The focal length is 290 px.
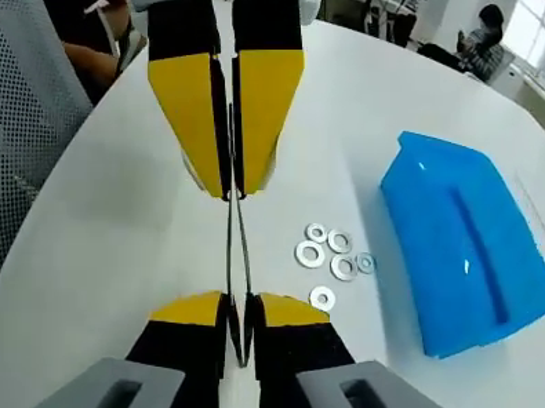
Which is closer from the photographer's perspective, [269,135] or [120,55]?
[269,135]

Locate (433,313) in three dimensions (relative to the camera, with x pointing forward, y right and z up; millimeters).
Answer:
(154, 102, -72)

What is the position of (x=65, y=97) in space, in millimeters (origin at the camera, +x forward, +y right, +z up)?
(189, -175, 86)

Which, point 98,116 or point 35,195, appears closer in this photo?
point 35,195

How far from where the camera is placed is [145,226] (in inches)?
6.50

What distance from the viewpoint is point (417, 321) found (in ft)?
0.546

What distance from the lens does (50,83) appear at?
171mm

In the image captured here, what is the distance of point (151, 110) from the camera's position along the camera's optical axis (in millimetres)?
233

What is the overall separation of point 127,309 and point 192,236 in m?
0.059

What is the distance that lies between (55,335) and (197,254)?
9.6 centimetres

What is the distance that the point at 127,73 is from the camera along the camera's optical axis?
26.3 centimetres

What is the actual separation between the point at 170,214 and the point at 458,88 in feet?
2.186

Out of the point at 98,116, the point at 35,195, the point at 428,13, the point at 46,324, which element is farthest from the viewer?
the point at 428,13

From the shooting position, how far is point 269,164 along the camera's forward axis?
0.090 meters

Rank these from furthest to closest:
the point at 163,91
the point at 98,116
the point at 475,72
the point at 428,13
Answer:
the point at 428,13
the point at 475,72
the point at 98,116
the point at 163,91

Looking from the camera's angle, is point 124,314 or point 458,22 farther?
point 458,22

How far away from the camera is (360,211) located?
0.217 meters

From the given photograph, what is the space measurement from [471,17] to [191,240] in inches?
170.74

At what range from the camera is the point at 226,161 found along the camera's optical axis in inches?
3.54

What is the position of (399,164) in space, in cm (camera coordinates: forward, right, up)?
(21.1, 9.9, 2.8)

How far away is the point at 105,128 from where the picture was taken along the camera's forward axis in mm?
205

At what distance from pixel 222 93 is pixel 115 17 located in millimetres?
850

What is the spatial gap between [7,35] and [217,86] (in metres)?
0.202
